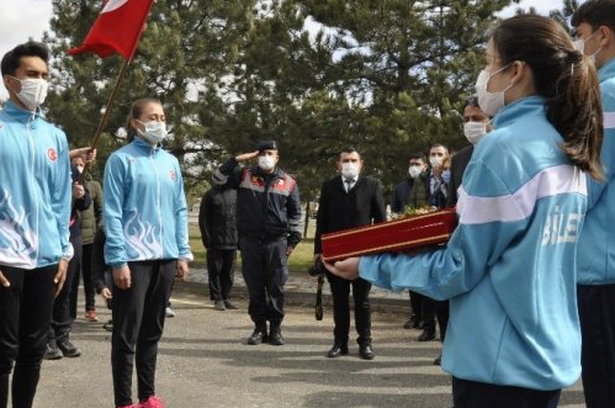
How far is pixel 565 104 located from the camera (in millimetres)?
2194

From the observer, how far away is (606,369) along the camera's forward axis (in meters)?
2.92

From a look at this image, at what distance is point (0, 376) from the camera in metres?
3.98

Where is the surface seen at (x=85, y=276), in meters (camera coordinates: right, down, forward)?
(-2.83, 0.92, 9.59)

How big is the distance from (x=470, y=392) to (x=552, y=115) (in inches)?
33.3

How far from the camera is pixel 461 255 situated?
2.15 m

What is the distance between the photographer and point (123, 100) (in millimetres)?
20337

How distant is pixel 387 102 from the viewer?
16.5 metres

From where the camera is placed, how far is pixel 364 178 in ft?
24.9

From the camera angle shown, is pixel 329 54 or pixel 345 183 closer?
pixel 345 183

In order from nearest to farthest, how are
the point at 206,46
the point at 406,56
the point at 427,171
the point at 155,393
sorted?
1. the point at 155,393
2. the point at 427,171
3. the point at 406,56
4. the point at 206,46

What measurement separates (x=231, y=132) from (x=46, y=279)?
1381cm

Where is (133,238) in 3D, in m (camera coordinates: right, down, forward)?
(-1.13, 0.22, 4.88)

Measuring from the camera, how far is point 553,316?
221cm

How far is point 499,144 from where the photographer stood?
2.12 m

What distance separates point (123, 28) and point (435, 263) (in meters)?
4.40

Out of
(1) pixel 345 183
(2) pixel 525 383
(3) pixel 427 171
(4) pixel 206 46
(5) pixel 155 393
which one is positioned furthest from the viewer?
(4) pixel 206 46

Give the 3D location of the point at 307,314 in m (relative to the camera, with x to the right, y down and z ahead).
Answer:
(0.00, 1.46, 10.01)

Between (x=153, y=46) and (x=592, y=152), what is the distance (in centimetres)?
1832

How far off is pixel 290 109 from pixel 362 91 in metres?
1.76

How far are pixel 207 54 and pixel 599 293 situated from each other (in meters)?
19.3

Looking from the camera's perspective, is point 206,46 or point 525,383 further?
point 206,46

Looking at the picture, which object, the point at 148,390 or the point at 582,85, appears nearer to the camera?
the point at 582,85
